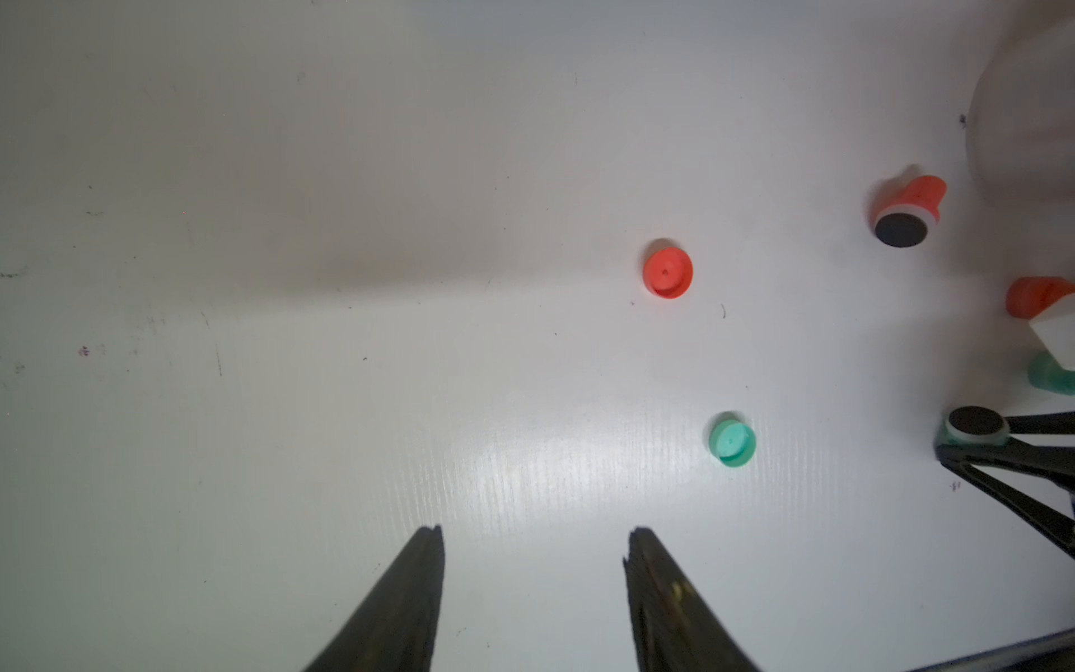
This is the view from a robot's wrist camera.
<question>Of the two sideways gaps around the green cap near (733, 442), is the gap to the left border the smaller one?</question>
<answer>no</answer>
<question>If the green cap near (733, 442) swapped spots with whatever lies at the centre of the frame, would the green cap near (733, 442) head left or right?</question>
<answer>left</answer>
